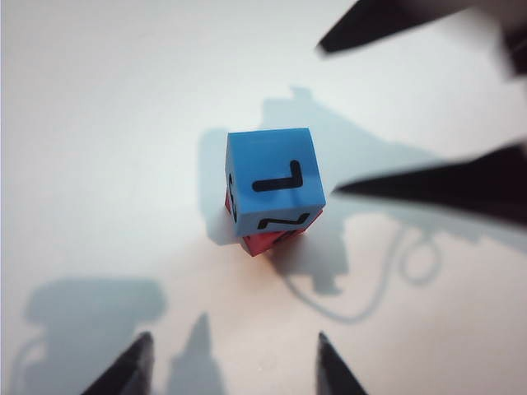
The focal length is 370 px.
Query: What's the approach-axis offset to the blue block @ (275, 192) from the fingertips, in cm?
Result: 12cm.
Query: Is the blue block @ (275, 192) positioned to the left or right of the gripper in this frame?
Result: Right.
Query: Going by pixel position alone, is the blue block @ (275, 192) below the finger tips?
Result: No.
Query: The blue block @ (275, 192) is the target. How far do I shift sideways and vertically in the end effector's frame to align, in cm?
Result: 1cm to the right, then 2cm down.
